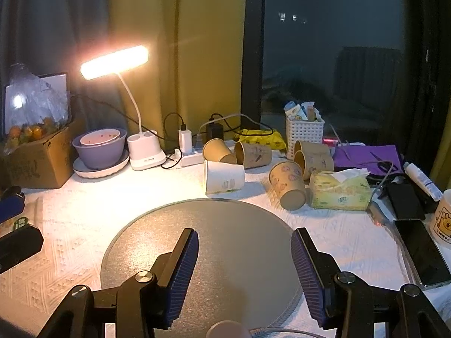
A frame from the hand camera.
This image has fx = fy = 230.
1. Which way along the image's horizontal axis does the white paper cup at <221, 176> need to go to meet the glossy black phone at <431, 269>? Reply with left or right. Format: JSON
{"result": "right"}
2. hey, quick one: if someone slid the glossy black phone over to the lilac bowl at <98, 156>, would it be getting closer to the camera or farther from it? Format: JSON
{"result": "farther"}
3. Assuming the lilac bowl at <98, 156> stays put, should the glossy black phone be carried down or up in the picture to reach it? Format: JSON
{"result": "up"}
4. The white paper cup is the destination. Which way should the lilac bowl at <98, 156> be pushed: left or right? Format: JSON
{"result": "right"}
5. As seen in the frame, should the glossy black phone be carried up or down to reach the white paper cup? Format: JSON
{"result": "up"}
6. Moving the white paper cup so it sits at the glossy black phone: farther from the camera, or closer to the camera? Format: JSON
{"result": "closer"}
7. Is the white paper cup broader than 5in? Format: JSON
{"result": false}
